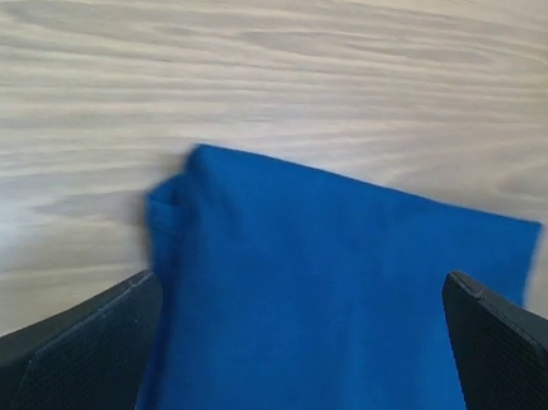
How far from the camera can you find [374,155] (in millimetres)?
314

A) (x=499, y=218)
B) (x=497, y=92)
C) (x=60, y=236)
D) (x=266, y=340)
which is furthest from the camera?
(x=497, y=92)

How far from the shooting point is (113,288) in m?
0.132

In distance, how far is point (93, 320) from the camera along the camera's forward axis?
11.0 cm

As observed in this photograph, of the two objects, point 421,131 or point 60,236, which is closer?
point 60,236

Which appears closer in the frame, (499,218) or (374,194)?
(374,194)

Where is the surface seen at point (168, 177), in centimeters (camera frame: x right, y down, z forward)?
(-5.3, -1.4, 26.1)

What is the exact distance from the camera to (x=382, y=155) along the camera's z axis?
31.6 centimetres

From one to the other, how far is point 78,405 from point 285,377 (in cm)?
17.3

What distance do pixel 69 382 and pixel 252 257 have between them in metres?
0.166

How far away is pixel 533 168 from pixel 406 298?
169 millimetres

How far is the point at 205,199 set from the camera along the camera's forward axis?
0.840 ft

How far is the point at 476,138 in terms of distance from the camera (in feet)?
1.155

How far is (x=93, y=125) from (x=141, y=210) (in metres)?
0.047

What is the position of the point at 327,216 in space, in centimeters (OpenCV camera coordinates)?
(3.1, 0.7, 28.2)

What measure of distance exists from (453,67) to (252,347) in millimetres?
241

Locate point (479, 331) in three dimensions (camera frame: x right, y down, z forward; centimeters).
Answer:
(4.8, 3.0, 11.1)

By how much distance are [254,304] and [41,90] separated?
0.476ft

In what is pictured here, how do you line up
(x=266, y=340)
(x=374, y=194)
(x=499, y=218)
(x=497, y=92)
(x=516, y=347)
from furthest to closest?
(x=497, y=92) > (x=499, y=218) > (x=374, y=194) > (x=266, y=340) > (x=516, y=347)

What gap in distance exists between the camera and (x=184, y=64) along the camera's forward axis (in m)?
0.272

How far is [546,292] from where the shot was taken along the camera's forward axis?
0.366m

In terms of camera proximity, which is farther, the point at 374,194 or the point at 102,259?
the point at 374,194

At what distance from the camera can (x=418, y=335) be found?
0.297 meters
